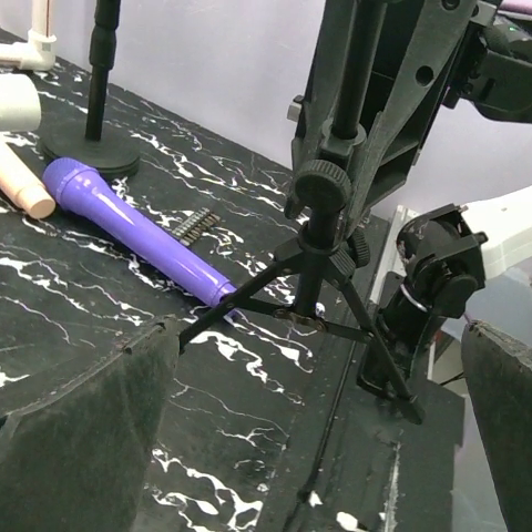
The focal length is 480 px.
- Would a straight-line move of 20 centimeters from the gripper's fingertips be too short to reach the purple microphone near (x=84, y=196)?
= yes
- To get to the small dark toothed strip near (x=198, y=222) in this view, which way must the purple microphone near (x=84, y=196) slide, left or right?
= right
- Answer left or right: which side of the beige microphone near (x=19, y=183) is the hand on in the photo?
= right
